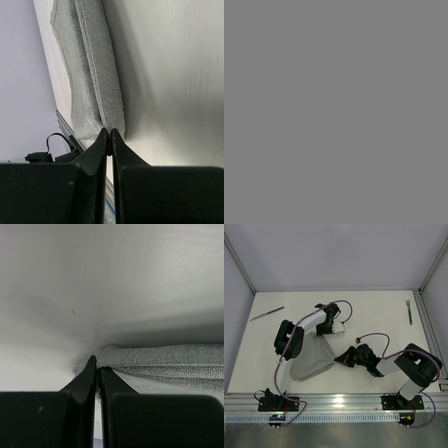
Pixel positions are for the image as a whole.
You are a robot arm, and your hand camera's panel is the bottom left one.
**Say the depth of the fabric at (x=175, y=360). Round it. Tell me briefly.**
Looks like 0.11 m.

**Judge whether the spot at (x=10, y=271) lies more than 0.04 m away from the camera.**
Yes.

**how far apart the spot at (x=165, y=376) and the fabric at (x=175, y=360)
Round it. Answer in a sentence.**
It comes to 0.02 m.

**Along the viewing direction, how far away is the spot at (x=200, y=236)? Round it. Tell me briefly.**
Maybe 0.08 m.

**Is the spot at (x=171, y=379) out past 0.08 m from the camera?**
Yes.

